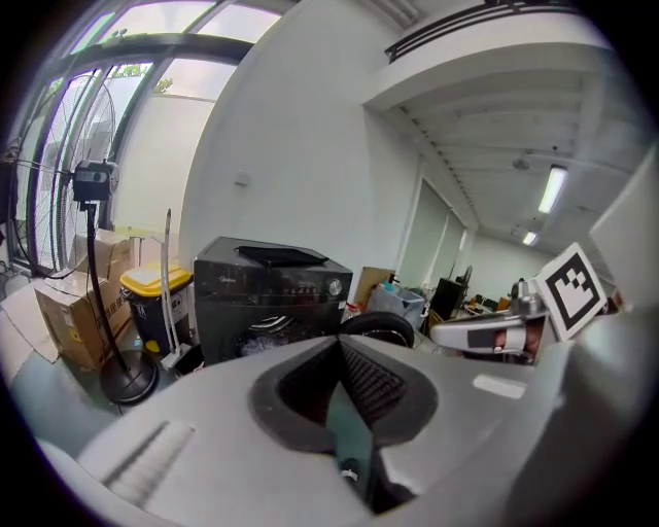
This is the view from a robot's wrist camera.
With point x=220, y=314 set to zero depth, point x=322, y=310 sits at twenty centimetres.
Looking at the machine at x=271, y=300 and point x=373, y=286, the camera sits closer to the machine at x=271, y=300.
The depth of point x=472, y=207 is two hundred ninety-two centimetres.
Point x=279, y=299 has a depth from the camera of forty-nine centimetres.
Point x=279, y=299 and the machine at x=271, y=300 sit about three centimetres from each other.
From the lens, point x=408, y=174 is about one hundred sixty-nine centimetres away.
